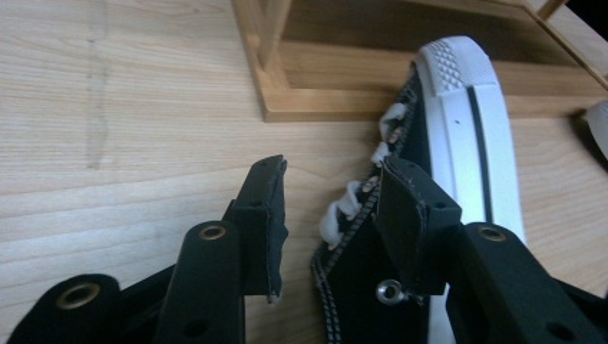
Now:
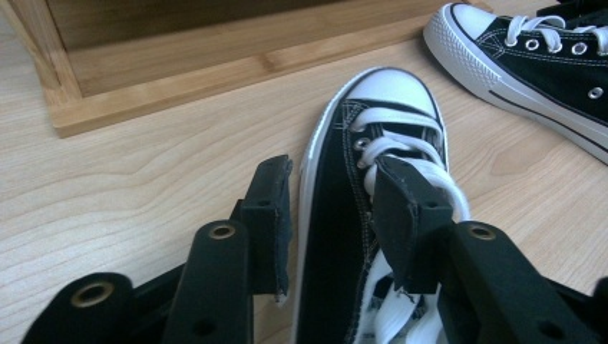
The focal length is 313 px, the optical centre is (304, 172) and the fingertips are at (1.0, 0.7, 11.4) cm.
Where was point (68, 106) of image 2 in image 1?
[278, 93]
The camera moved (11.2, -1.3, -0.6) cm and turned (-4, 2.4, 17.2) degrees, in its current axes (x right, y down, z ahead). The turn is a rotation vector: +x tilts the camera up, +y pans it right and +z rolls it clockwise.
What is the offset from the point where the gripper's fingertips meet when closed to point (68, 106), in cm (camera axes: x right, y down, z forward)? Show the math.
Match in image 1: (278, 93)
Lens distortion: small
With the camera's turn undone = (278, 93) rotated by (4, -2.4, -17.2) degrees = (238, 83)
Parallax in x = 238 - 68 = 170 px
Pixels from centre = 238 - 304 = -66 px
Depth = (focal length * move right - pixels from centre * move ahead) / parallax = (313 * 11.2 - (-66) * (-0.6)) / 170 = (3505.6 - 39.6) / 170 = 3466 / 170 = 20.4 cm
Right of the camera ~ -15.6 cm
Down from the camera ~ -4.3 cm
Offset = (right, down, depth) - fingertips = (-15.6, -4.3, 20.4) - (1.0, 0.7, 11.4) = (-16.6, -5.0, 9.0) cm
Is that point where the fingertips would close? no
